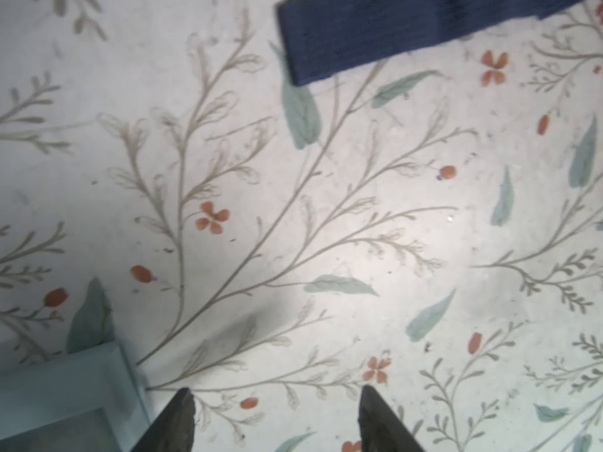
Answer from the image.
Lining up the fingers on the strap at pixel (398, 27) means moving them two inches right and four inches up.
Right now, the gray box at pixel (7, 422) is four inches from the gripper tips.
The range from the camera to the strap at pixel (398, 27) is four inches.
